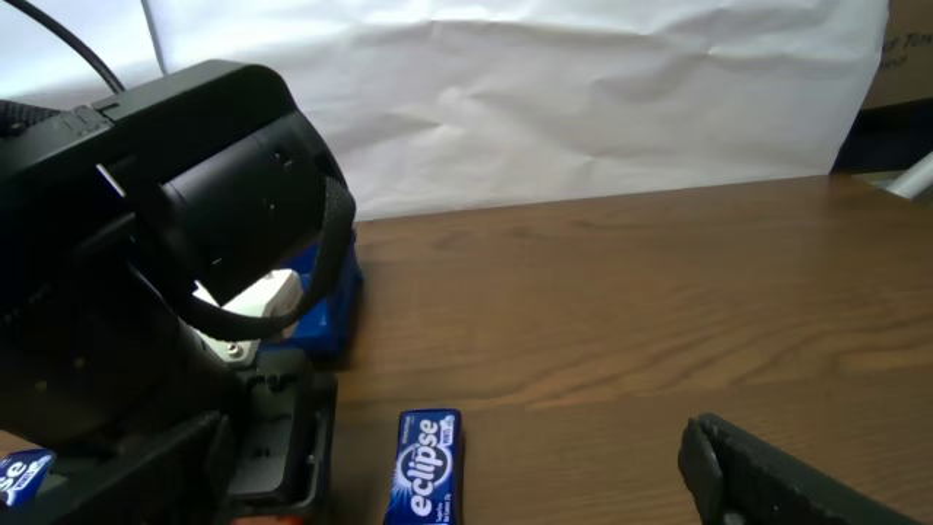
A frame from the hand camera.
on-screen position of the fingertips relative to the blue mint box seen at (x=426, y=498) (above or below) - above
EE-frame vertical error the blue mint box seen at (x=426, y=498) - down 5.8 inches
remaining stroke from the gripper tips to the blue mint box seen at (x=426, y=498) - 3.4 inches
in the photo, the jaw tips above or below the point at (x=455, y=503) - above
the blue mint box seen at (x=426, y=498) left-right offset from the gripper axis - left 0.8 inches
